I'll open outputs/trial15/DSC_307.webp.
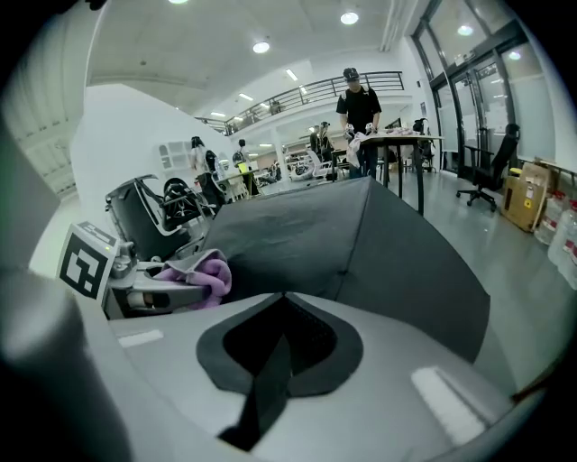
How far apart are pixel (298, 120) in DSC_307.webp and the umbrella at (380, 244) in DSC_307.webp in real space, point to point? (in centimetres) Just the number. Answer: 611.2
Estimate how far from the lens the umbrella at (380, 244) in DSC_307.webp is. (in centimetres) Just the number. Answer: 15.3
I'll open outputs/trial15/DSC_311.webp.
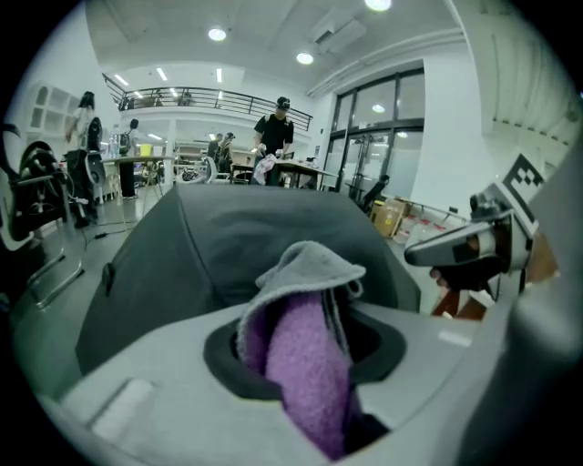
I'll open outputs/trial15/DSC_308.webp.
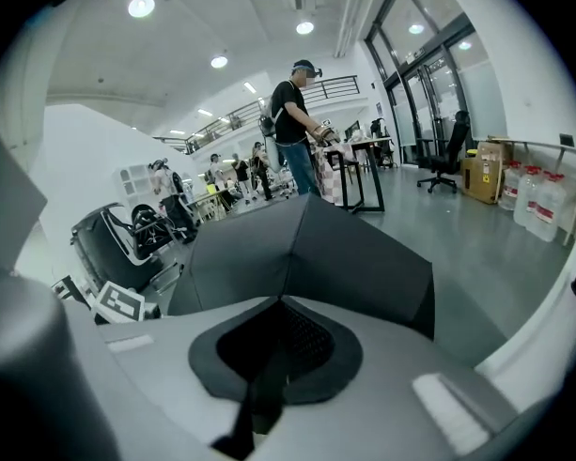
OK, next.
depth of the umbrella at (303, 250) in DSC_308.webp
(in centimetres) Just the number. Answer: 27.6
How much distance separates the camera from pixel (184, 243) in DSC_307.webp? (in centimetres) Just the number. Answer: 167.8
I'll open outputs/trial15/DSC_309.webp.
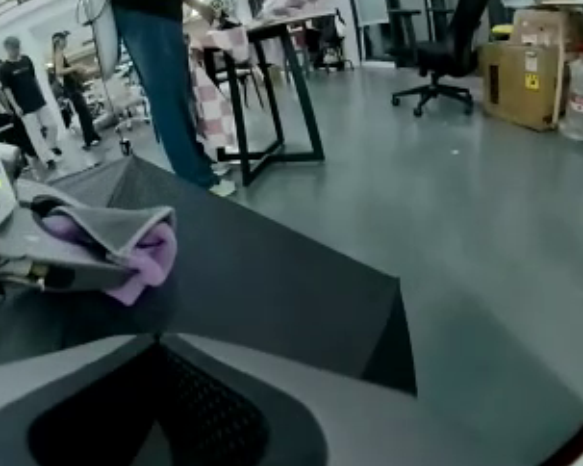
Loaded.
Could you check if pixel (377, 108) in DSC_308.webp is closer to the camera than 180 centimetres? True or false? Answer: false
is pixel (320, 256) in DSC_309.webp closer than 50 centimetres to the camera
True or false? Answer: true
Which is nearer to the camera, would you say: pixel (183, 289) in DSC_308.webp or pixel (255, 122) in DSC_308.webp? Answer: pixel (183, 289) in DSC_308.webp
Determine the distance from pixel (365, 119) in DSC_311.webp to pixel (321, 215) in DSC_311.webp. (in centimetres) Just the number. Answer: 510.3
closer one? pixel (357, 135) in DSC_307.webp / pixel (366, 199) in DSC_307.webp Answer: pixel (366, 199) in DSC_307.webp
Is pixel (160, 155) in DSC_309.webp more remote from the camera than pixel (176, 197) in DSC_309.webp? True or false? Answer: true
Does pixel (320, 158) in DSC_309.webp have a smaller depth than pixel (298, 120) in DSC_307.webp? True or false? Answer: true
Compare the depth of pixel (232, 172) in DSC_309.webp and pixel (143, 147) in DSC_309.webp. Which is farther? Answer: pixel (143, 147) in DSC_309.webp
